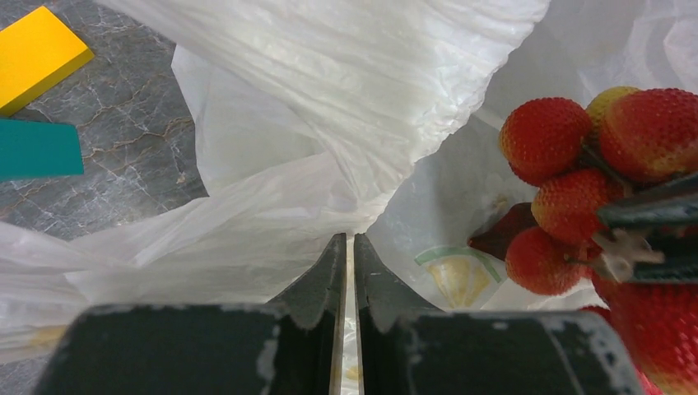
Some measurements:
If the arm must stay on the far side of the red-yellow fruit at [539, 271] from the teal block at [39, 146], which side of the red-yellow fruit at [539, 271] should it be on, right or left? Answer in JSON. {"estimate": "right"}
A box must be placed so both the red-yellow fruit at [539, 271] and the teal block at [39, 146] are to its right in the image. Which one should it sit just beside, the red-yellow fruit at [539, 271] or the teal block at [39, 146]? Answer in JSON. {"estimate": "the teal block"}
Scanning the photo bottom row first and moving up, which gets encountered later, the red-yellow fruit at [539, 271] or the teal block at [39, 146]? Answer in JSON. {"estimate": "the teal block"}
